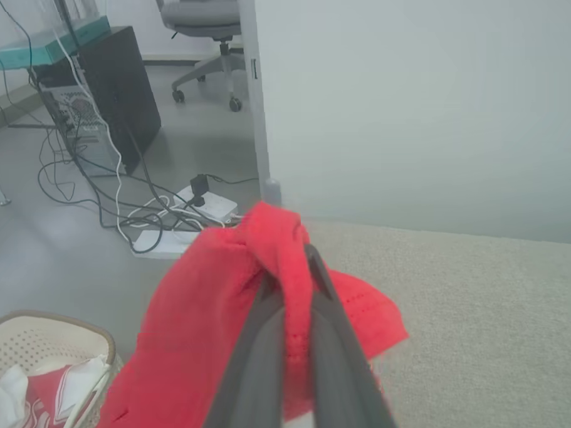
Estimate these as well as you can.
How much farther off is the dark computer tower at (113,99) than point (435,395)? The gap is 99.3 centimeters.
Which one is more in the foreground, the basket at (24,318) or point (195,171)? Closer: the basket at (24,318)
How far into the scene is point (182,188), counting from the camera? 127.4 centimeters, roughly.
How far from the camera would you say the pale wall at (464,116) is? I'd say 56.5 centimeters.
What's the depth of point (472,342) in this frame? Roughly 26.9 centimeters from the viewpoint.
